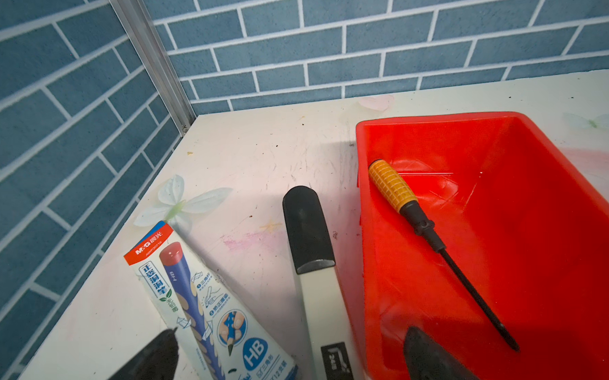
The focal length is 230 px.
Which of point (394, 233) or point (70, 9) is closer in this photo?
point (394, 233)

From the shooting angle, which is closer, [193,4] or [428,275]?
[428,275]

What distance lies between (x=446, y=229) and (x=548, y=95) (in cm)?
28.9

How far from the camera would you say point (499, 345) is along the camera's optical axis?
0.147 meters

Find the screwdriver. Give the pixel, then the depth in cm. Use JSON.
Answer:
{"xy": [427, 229], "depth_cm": 18.9}

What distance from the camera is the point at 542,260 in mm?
171

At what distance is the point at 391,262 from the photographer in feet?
0.622

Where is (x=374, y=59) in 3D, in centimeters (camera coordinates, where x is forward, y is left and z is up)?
(38.4, -11.0, 19.4)

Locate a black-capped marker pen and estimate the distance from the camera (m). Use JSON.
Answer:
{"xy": [308, 225], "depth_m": 0.157}

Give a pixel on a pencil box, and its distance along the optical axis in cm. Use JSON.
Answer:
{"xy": [197, 292], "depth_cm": 18.0}

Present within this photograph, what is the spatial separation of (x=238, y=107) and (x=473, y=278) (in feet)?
1.447

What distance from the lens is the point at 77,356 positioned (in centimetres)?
16.8

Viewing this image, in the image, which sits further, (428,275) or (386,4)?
(386,4)

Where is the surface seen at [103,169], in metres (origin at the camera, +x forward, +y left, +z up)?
(0.309, 0.287, 0.027)

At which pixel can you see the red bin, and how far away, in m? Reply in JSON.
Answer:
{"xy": [537, 229], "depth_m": 0.177}

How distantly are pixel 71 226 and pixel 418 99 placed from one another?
1.659 feet

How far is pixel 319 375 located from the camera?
115mm

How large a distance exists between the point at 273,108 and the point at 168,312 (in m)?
0.328

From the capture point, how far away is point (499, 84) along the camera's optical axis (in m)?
0.374

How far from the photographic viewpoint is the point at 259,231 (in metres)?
0.232

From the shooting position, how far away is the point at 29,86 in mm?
234
